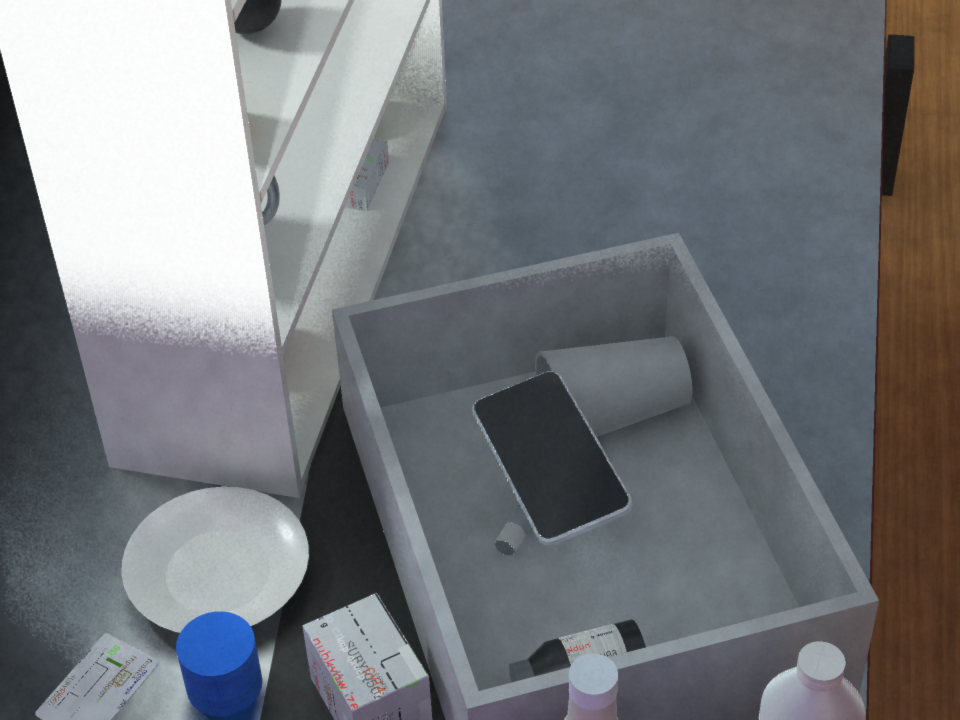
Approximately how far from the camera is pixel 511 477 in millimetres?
1456

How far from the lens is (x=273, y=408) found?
148.2 centimetres

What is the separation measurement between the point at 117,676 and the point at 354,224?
521mm

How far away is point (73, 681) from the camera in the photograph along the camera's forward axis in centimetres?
143.7

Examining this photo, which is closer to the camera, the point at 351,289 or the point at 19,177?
the point at 351,289

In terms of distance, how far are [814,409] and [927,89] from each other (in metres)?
1.63

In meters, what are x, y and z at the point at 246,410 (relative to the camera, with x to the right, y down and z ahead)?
(-0.184, 0.040, 1.491)

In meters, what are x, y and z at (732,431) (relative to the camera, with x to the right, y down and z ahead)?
(0.204, 0.058, 1.530)

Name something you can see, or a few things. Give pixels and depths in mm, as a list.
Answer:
- phone (551, 458): 1462 mm
- plate (215, 557): 1512 mm

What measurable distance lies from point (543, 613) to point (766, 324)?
376 mm

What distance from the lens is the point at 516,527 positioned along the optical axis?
1.50 m

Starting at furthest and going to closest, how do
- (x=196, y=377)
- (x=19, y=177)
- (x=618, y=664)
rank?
1. (x=19, y=177)
2. (x=196, y=377)
3. (x=618, y=664)

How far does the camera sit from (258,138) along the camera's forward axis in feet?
4.51

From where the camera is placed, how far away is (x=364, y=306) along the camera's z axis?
1.54 m

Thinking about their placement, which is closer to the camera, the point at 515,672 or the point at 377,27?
the point at 515,672

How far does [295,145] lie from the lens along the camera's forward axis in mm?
1611

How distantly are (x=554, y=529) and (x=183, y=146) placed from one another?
39.5 cm

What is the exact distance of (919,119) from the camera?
3049 mm
